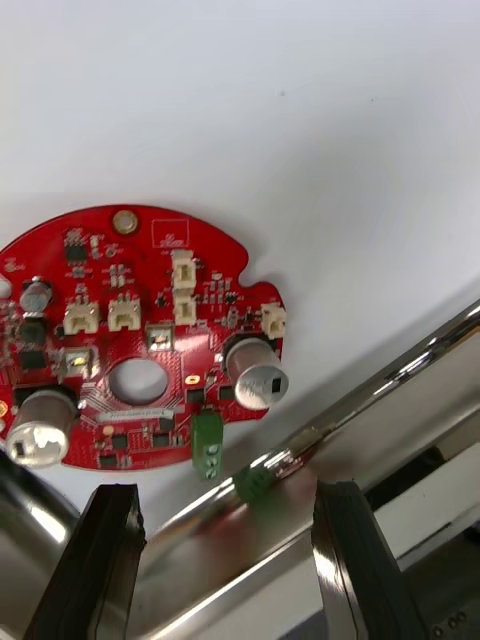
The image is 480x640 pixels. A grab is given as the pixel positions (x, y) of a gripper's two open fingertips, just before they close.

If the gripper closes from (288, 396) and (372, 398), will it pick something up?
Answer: No

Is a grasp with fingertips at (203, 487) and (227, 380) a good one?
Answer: No

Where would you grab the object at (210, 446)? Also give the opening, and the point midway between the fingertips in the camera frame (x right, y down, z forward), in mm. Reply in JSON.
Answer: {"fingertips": [[154, 436], [249, 438]], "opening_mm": 32, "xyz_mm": [-9, 42, 131]}

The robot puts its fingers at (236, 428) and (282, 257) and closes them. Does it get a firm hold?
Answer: Yes

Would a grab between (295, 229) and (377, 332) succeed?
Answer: No

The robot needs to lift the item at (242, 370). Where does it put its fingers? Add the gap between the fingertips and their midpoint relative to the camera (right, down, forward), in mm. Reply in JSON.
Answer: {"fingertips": [[195, 340], [305, 372]], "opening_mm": 39, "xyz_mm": [7, 14, 121]}

